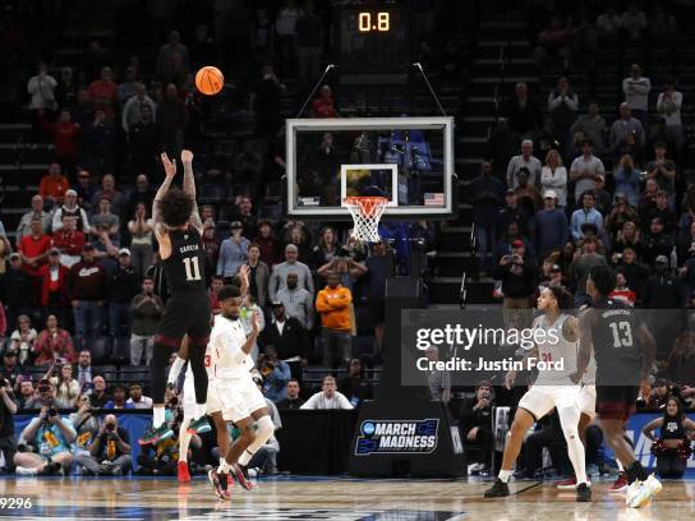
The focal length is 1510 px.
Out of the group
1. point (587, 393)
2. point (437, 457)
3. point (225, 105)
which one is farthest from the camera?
point (225, 105)

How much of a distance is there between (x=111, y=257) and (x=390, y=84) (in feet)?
22.7

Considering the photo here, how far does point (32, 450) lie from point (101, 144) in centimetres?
793

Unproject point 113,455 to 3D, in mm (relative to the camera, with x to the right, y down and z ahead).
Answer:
(-3407, 2832, 21854)

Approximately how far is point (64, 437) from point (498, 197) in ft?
27.5

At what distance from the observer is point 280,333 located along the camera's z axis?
75.8 ft

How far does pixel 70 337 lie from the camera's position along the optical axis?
24748 millimetres

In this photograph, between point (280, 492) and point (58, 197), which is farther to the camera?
point (58, 197)

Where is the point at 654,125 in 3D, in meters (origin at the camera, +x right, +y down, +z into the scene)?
(5.38, -2.36, 26.42)

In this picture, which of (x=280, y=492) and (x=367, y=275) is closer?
(x=280, y=492)

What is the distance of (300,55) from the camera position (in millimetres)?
28398

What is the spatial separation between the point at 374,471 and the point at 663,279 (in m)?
5.81

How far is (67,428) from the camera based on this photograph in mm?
21925

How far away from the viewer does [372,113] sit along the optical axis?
21.4m

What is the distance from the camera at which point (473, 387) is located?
22428 mm

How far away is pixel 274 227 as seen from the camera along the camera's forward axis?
85.7 ft

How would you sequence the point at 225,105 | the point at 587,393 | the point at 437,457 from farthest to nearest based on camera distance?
the point at 225,105, the point at 437,457, the point at 587,393

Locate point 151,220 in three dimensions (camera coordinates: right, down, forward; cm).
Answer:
(-323, -66, 2476)

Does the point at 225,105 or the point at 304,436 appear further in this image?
the point at 225,105

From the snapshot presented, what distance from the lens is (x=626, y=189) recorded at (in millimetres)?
25209

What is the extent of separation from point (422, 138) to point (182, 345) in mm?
5947

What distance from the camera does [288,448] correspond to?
21.5 m

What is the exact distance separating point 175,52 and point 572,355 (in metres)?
15.9
